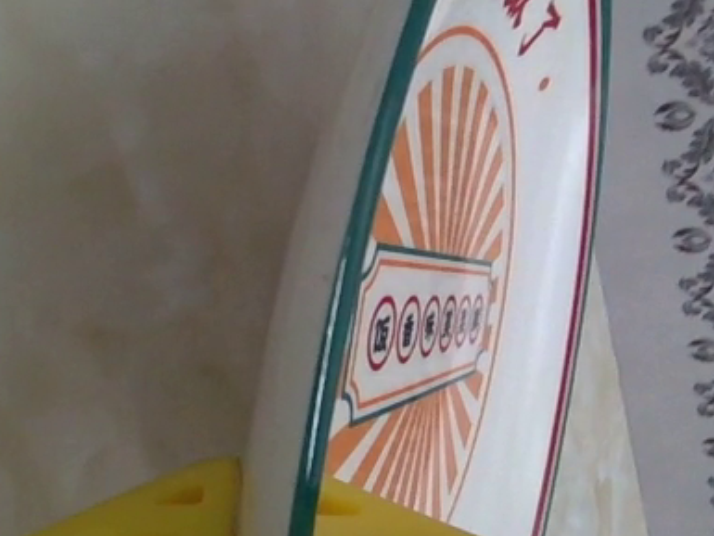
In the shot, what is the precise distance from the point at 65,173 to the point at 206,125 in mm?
38

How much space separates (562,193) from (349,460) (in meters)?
0.116

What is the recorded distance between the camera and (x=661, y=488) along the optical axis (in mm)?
430

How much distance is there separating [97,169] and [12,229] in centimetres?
2.1

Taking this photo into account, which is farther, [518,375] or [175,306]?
[518,375]

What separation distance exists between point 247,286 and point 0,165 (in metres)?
0.063

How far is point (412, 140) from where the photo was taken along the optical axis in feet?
0.428

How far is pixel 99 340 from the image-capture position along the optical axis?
127mm

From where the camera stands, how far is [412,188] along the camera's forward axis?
0.446 ft

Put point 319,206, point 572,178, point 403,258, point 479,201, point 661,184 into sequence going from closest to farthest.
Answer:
point 319,206 → point 403,258 → point 479,201 → point 572,178 → point 661,184

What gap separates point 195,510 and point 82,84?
8.2cm

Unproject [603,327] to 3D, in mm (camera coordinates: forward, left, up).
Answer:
(384, -122, -29)

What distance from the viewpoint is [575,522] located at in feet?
1.132

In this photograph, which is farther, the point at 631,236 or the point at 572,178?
the point at 631,236

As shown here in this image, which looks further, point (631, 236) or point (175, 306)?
point (631, 236)

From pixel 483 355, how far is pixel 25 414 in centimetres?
11.8

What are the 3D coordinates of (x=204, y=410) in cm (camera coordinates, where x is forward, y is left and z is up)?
(15.0, 3.1, -3.0)

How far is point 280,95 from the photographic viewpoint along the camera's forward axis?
0.172 m

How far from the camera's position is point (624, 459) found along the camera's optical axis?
0.411 m

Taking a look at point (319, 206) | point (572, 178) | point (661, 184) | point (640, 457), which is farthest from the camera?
point (640, 457)

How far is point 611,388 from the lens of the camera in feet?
1.292

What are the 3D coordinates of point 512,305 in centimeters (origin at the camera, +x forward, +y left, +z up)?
(20.9, -4.2, -1.0)

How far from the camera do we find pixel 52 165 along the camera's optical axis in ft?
0.390
